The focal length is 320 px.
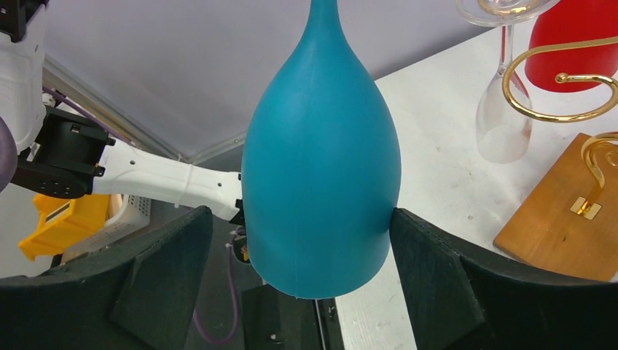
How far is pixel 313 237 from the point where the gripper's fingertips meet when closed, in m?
0.024

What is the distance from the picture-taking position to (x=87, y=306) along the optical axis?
0.064 metres

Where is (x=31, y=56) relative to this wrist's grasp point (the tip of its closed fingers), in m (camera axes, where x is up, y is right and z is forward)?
(0.118, -0.230, 0.115)

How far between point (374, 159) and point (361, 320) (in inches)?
16.68

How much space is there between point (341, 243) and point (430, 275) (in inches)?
1.51

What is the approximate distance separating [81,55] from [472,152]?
713mm

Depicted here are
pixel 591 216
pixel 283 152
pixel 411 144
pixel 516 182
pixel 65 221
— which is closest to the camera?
pixel 283 152

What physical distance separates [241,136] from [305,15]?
32.9 centimetres

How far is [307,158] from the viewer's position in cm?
11.4

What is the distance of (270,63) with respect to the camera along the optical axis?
2.125ft

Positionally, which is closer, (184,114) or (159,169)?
(159,169)

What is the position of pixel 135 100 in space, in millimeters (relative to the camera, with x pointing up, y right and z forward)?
(157, -361, 665)

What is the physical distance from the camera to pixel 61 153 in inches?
14.65

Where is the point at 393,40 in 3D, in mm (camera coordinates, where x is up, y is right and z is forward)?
(276, 180, 648)

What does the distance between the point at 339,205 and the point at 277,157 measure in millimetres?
31

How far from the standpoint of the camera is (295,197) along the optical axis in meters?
0.121

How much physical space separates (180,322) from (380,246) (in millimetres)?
87

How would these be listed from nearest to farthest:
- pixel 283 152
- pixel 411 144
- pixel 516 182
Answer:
pixel 283 152 < pixel 516 182 < pixel 411 144

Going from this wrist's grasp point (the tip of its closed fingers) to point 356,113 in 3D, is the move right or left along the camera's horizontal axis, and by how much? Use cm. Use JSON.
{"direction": "right", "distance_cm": 2.1}

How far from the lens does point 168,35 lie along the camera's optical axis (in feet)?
1.855

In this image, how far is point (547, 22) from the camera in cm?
31.1

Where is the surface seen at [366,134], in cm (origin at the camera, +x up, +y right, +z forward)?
(1.5, 2.2, 11.5)

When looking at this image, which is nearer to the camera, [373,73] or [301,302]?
[301,302]

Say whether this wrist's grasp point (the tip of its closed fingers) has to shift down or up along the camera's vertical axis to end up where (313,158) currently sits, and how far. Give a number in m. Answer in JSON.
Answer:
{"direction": "up", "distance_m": 0.024}

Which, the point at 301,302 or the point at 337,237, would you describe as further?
the point at 301,302

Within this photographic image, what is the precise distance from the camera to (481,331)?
0.073 metres

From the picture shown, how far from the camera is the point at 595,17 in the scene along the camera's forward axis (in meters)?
0.281
